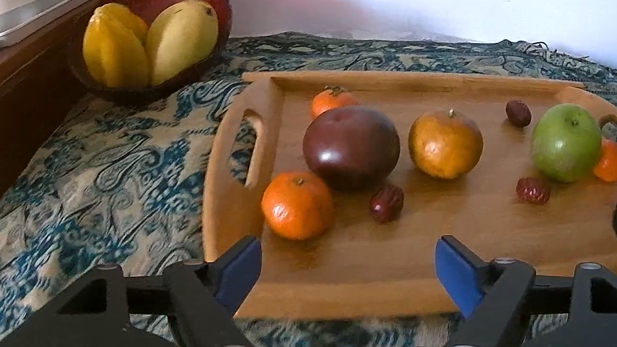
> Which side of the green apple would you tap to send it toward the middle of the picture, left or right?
right
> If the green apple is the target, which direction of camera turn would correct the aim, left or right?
right
